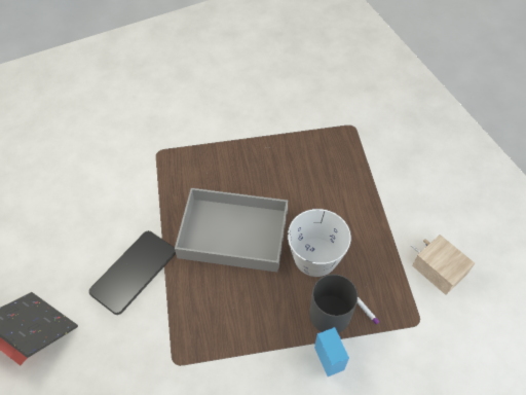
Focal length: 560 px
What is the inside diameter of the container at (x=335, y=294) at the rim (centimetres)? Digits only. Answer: 7.0
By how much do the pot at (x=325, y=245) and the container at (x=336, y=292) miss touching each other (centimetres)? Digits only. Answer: 2.2
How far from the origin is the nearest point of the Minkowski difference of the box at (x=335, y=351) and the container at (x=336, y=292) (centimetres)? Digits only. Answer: 1.1
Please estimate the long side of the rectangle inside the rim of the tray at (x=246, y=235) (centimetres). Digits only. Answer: 18.0
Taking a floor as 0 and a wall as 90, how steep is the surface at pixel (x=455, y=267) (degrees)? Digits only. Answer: 0
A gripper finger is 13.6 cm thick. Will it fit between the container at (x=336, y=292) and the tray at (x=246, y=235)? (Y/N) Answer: N.
